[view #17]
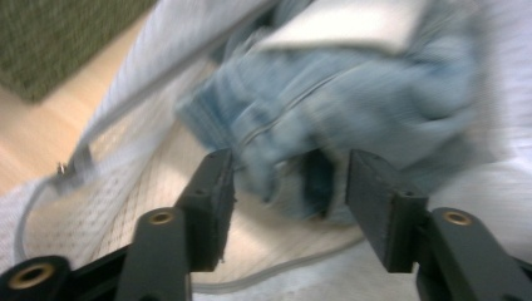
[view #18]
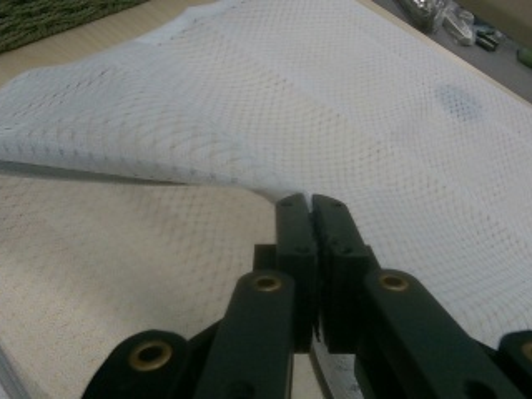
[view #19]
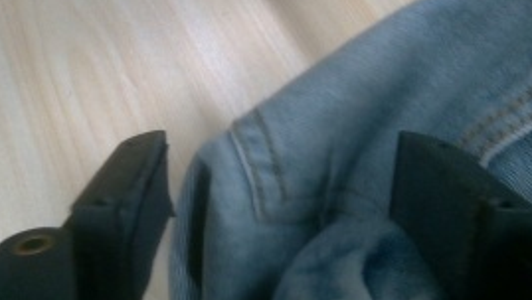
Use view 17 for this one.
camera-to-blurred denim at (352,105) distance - 4.2 inches
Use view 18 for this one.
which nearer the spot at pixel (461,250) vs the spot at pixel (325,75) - the spot at pixel (461,250)
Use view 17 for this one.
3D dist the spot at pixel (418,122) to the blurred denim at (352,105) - 1.0 inches
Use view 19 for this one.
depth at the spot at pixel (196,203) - 5.0 inches
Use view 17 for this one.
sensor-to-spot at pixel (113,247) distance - 6.8 inches
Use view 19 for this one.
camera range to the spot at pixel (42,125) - 5.8 inches
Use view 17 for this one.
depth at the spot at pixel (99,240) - 6.9 inches
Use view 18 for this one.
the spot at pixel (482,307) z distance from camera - 8.6 inches
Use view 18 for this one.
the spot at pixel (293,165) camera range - 9.5 inches
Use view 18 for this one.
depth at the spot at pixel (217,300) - 7.1 inches
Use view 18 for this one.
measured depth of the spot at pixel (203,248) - 7.6 inches
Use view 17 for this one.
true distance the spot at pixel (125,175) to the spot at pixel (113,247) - 2.0 inches
